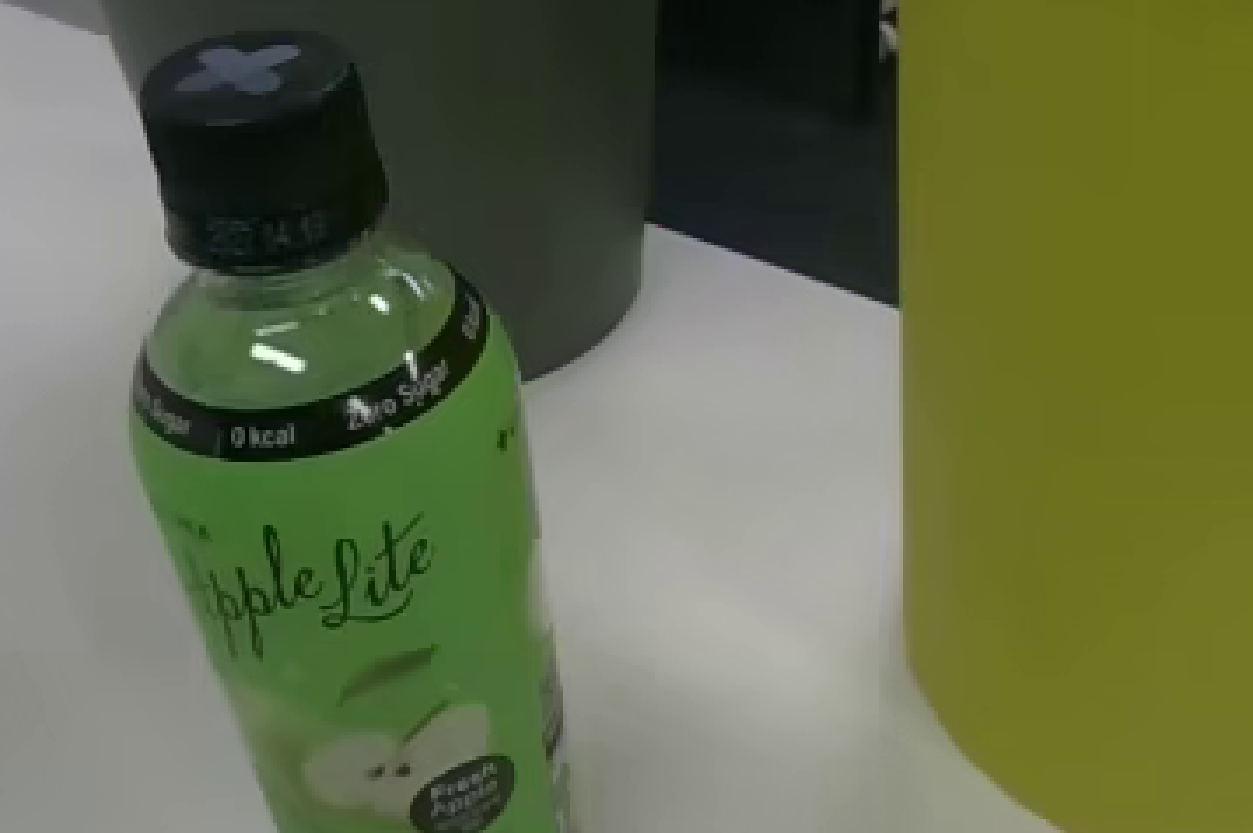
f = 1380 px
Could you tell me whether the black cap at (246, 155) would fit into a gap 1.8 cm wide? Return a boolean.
false
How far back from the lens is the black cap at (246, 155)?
Somewhere near 17.7 cm.
